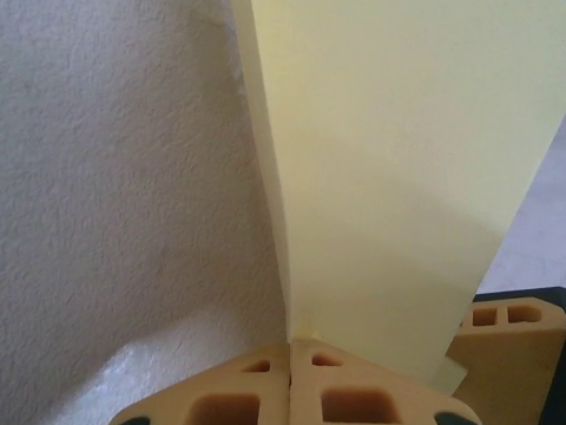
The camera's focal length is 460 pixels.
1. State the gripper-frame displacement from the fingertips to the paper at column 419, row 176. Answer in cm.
3.4 right, 2.3 up, 4.0 forward
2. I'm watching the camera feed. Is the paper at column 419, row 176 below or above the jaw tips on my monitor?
above
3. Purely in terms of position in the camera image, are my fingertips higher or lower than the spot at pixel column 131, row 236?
lower
